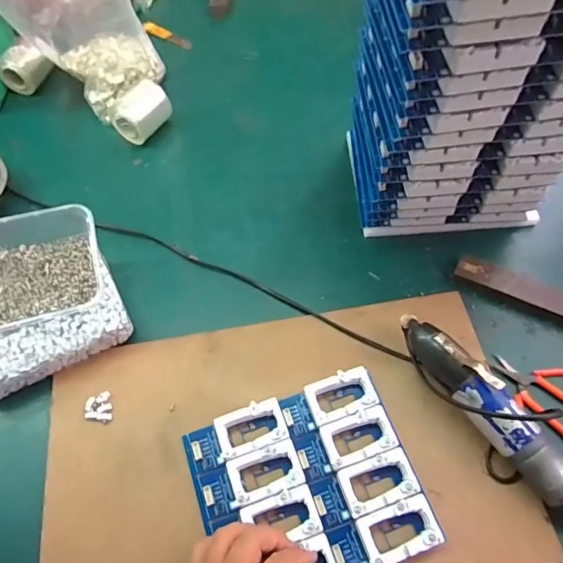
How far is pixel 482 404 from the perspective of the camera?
0.380 m

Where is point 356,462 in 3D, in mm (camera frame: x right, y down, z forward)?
(66, 160, 385)

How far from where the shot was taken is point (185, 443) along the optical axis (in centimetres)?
41.3

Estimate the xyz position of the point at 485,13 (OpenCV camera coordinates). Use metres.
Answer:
(0.132, -0.171, 0.300)

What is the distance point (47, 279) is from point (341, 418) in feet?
1.082

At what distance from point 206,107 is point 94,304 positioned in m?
0.345

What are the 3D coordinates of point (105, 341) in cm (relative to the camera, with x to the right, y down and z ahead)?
(-18.0, 6.3, 45.9)

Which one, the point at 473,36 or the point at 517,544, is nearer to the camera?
the point at 473,36

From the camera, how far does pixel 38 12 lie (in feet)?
2.028

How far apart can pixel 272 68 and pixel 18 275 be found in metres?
0.450

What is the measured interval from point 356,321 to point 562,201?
286mm

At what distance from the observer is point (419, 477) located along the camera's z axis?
392mm

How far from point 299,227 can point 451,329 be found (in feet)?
0.698

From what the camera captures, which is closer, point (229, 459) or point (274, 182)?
point (229, 459)

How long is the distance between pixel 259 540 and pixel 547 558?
240 mm

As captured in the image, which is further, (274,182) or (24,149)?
(24,149)

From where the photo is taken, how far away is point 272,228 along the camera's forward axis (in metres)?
0.553

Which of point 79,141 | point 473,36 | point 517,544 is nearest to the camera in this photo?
point 473,36

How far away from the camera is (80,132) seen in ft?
2.215

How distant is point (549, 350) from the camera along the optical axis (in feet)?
1.468

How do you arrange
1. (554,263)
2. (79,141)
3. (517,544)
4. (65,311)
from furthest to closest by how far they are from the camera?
(79,141)
(554,263)
(65,311)
(517,544)

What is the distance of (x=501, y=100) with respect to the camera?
374mm

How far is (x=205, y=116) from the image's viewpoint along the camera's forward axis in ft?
2.127
